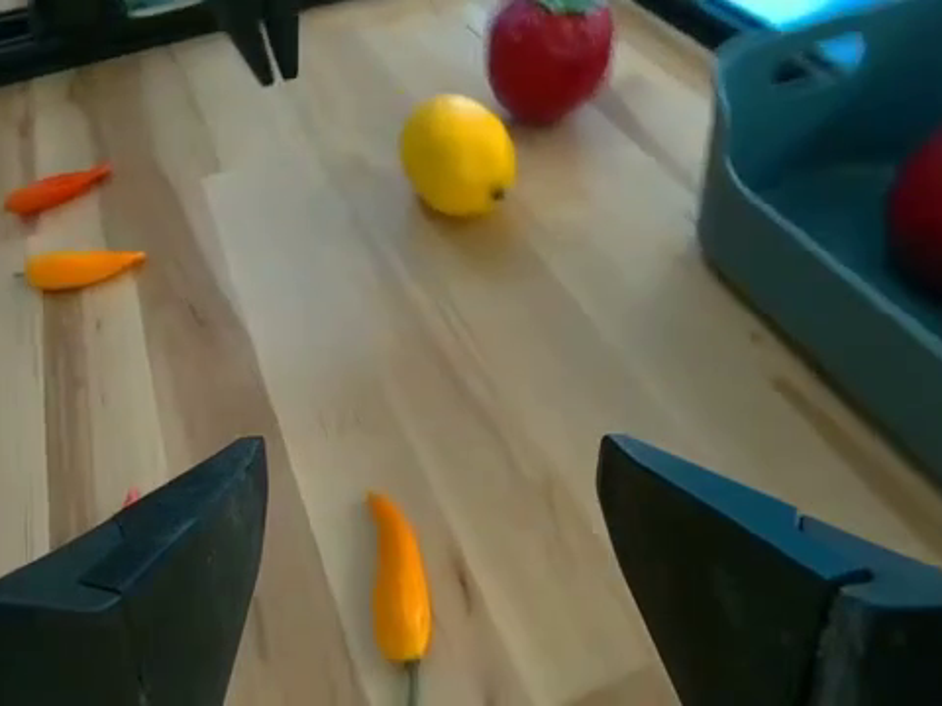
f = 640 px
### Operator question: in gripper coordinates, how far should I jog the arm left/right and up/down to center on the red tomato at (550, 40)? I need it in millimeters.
Shift 70 millimeters right and 90 millimeters up.

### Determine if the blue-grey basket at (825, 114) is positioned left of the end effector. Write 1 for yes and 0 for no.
0

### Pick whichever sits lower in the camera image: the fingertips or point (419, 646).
Point (419, 646) is lower in the camera image.

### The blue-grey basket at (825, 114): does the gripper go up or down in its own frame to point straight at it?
Move up.

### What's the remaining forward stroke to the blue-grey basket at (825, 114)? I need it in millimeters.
I'd say 203 millimeters.

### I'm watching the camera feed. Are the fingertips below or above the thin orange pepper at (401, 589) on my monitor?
In the picture, the fingertips are above the thin orange pepper at (401, 589).

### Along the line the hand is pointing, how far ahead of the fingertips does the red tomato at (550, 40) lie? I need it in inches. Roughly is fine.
10 inches from the fingertips.

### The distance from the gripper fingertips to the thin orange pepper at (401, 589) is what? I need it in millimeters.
It's 100 millimeters.

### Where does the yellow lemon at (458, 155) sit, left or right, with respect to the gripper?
Going by the photo, right.

